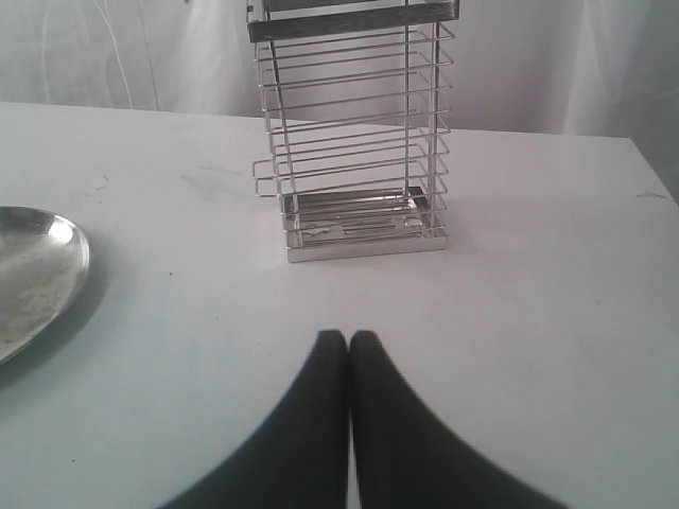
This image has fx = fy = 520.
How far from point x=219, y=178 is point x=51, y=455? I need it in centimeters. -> Approximately 37.4 cm.
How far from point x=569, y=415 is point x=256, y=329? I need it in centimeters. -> Approximately 23.1 cm.
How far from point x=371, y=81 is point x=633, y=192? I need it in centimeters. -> Approximately 37.9 cm.
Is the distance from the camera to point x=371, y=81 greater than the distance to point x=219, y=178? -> yes
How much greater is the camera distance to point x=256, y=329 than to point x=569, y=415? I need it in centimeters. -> By about 7.4 cm.
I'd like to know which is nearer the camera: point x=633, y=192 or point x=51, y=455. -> The closer one is point x=51, y=455.
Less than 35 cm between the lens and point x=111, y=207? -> no
